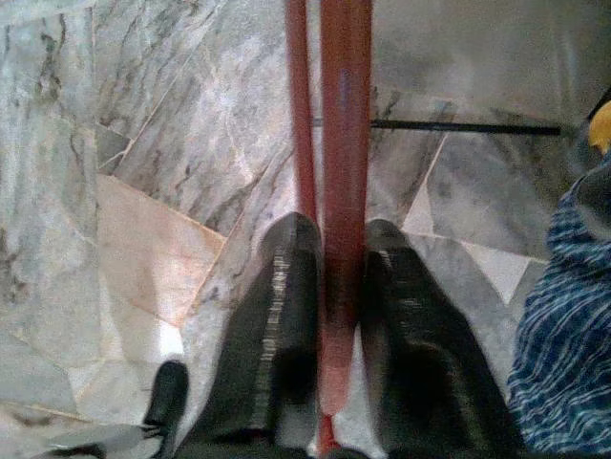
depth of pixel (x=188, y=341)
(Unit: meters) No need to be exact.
Approximately 0.76 meters.

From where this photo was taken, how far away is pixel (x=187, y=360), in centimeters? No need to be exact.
Approximately 75 centimeters.

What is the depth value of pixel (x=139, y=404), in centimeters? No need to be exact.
Approximately 75 centimeters.

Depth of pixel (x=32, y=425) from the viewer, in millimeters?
Approximately 755 millimeters.

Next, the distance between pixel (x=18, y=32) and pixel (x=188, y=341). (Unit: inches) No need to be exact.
Approximately 34 inches.

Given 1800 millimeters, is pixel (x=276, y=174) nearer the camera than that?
Yes.

